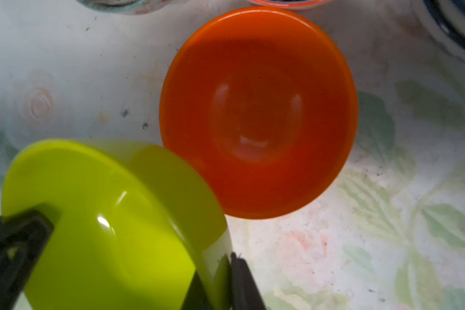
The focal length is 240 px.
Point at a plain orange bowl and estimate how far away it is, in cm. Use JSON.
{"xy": [259, 105], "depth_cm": 17.6}
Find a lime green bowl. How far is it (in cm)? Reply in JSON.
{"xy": [98, 301], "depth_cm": 12.7}
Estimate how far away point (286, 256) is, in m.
0.191
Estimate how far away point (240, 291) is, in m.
0.071
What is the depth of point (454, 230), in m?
0.160
